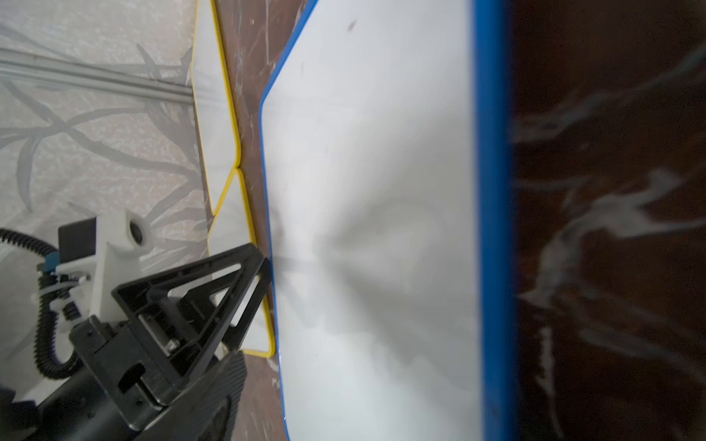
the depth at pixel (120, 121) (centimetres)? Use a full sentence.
From the lens, pixel (120, 121) is about 53.0 cm away.
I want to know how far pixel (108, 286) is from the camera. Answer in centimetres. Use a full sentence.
The distance between the lens and pixel (108, 286) is 17.3 cm.
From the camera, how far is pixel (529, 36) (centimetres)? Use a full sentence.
The range from the camera to pixel (529, 36) is 7.0 cm.
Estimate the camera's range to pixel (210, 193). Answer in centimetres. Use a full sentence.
Pixel (210, 193) sits 45.9 cm from the camera.
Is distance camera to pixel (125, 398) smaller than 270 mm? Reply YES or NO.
YES
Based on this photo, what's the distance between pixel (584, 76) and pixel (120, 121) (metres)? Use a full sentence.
The vector from pixel (584, 76) to pixel (120, 121) has a length of 0.733 m.
